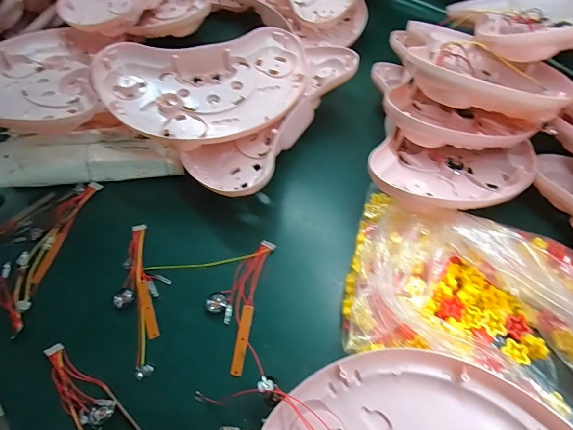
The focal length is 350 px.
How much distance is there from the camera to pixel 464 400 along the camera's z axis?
13.02 inches

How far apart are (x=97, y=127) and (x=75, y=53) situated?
239mm

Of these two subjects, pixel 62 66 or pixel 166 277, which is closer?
pixel 166 277

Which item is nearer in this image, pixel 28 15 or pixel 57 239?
pixel 57 239

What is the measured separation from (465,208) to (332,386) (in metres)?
0.255

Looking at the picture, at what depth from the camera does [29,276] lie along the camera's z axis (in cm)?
49.1

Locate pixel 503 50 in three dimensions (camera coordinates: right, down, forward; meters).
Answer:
(0.287, -0.217, 0.457)

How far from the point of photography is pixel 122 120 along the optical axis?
20.82 inches

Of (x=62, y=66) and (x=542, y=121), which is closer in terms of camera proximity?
(x=542, y=121)

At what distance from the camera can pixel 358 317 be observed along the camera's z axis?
0.384 m

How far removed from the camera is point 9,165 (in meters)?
0.553

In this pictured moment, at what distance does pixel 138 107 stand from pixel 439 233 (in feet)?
1.596

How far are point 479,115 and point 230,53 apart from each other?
41.9 centimetres

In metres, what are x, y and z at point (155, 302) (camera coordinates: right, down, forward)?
(-0.172, 0.114, 0.455)

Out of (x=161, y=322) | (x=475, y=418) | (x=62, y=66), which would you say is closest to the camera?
(x=475, y=418)

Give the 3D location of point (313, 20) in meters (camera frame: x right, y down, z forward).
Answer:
(0.055, -0.394, 0.703)

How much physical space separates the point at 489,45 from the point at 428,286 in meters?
0.334

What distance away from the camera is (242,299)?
1.444ft

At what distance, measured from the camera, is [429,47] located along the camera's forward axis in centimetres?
49.3

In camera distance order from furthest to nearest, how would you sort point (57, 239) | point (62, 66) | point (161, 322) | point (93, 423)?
point (62, 66) > point (57, 239) > point (161, 322) > point (93, 423)

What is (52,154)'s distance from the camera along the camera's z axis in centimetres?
57.8

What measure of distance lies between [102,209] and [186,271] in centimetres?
18.1

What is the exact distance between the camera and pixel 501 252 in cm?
38.0
